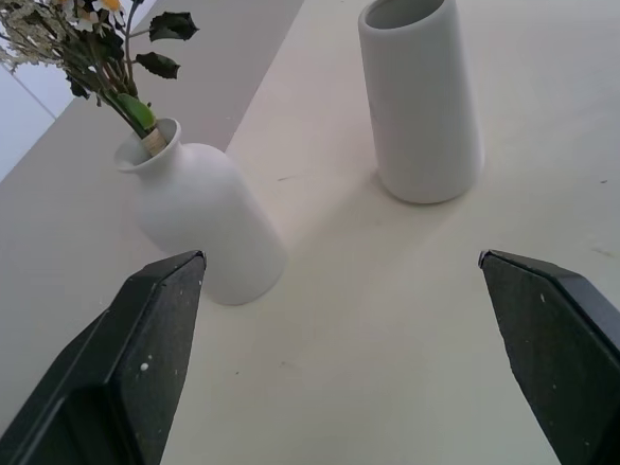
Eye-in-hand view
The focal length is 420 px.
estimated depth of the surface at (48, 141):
0.63 m.
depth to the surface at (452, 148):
0.30 m.
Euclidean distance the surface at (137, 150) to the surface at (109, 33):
0.07 m.
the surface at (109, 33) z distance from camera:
0.21 m.
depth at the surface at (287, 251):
0.35 m.
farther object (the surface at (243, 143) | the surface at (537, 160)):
The surface at (243, 143).
